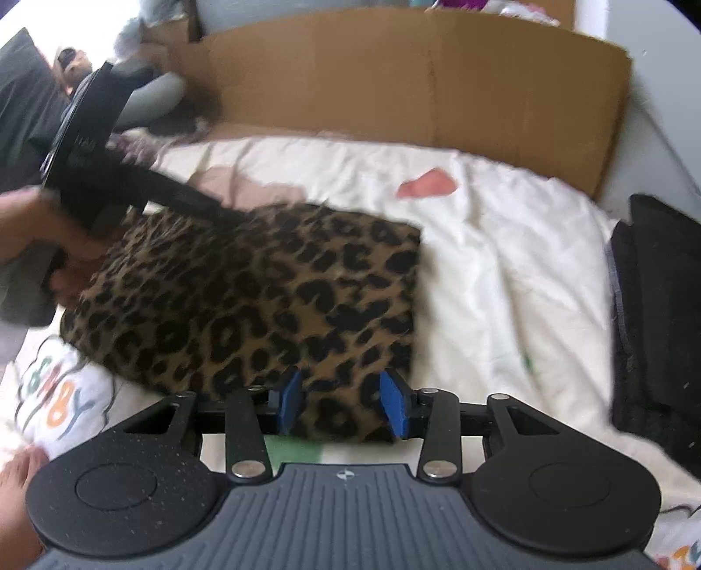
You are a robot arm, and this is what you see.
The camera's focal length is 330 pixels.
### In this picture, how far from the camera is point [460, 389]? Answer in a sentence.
Looking through the camera, point [460, 389] is about 185 mm away.

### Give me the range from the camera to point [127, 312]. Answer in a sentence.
Point [127, 312] sits 210 mm from the camera.

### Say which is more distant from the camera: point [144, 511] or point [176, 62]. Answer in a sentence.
Between point [144, 511] and point [176, 62], the more distant from the lens is point [176, 62].

